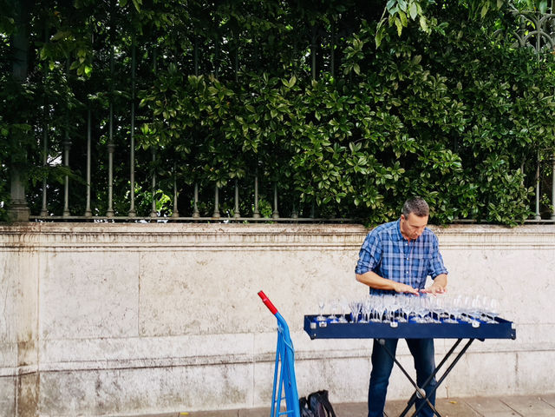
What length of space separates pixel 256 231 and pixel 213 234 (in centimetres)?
42

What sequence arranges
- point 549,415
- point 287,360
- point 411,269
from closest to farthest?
point 287,360, point 411,269, point 549,415

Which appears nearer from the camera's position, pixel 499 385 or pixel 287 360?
pixel 287 360

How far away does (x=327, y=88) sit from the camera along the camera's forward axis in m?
4.94

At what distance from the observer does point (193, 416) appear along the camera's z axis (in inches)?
187

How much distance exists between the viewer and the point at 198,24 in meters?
4.70

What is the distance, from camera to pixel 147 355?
188 inches

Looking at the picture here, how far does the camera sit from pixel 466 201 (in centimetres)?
524

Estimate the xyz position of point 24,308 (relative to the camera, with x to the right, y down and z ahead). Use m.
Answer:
(-2.31, 0.91, 4.55)

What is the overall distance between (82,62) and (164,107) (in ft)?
2.88

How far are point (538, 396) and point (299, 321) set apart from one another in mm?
2731

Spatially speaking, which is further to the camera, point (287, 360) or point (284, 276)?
point (284, 276)

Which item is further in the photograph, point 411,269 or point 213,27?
point 213,27

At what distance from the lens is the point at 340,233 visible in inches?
201

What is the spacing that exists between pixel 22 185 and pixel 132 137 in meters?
1.10

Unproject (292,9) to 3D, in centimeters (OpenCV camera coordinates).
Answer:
(15, -200, 502)

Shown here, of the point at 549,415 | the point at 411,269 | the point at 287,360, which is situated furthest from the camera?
the point at 549,415

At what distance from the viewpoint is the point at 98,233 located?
469cm

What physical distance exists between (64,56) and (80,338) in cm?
254

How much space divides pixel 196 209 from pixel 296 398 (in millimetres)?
2361

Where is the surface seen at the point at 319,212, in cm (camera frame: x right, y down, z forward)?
(45, 4, 529)

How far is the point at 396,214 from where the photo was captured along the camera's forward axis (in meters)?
5.13

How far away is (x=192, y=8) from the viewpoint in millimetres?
4742
